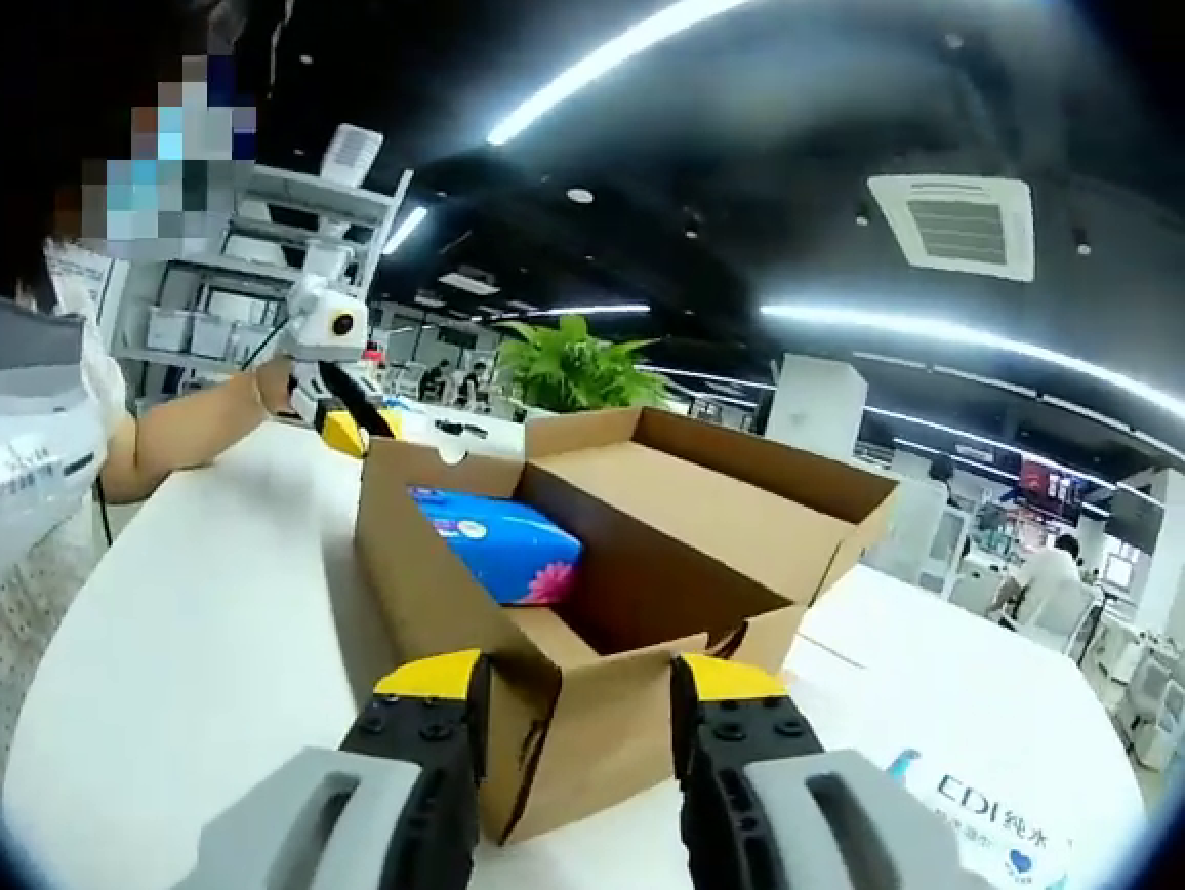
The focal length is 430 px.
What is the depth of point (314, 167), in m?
2.770
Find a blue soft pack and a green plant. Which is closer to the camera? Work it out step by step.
Blue soft pack: pixel (513, 548), depth ≈ 29.2 cm
Green plant: pixel (562, 368), depth ≈ 82.8 cm
Comparison: 29.2 < 82.8
Closer to the camera: blue soft pack
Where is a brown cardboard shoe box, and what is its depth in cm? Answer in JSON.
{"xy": [714, 528], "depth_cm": 28.5}
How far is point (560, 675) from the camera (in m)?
0.099
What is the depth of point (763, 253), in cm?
305.2
